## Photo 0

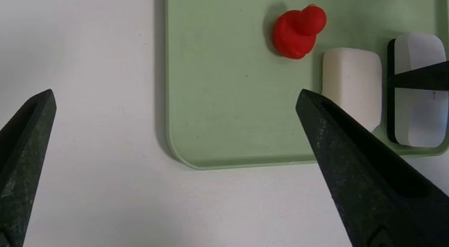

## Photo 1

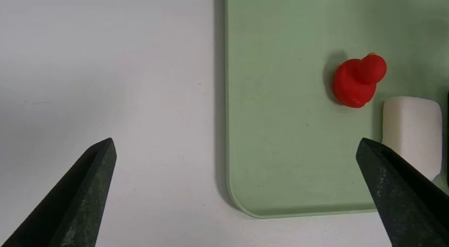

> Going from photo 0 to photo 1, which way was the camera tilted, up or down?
up
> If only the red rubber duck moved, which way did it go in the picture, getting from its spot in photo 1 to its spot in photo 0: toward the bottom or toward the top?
toward the top
